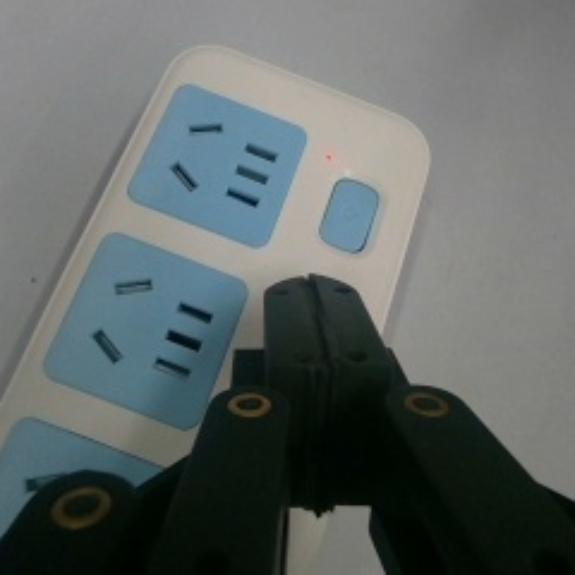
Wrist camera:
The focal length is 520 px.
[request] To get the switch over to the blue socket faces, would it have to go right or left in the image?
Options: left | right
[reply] left
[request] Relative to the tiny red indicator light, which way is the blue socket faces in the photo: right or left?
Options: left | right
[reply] left
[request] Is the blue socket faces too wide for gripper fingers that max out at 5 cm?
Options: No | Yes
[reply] No
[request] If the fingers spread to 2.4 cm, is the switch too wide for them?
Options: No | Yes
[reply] No
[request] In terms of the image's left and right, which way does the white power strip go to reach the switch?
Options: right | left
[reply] right
